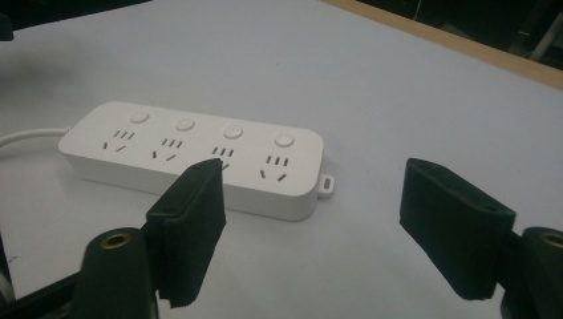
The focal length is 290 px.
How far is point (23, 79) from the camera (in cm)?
34.6
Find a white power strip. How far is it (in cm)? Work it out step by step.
Position in the image: (133, 144)
Opposite edges: (72, 130), (333, 182)
Span in pixels = sqrt((333 - 72)^2 + (182 - 130)^2) = 266 px
Physical span: about 21.6 cm
Depth = focal length * physical span / span in pixels = 290 * 21.6 / 266 = 23.5 cm
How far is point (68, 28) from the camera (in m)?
0.447
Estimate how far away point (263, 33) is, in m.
0.435
